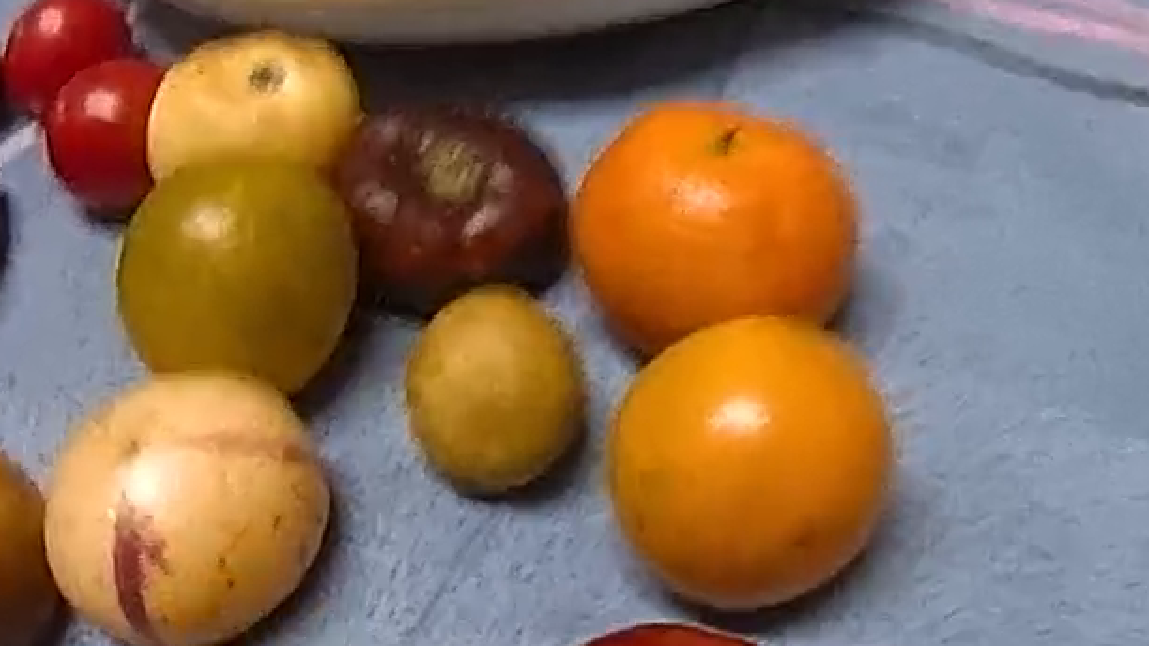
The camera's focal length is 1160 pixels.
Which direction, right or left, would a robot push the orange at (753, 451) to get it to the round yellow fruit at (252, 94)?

Left.

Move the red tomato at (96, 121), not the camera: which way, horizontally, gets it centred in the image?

Right.

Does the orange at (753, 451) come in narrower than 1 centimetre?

No.

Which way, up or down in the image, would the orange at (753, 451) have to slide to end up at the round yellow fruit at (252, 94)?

Up.

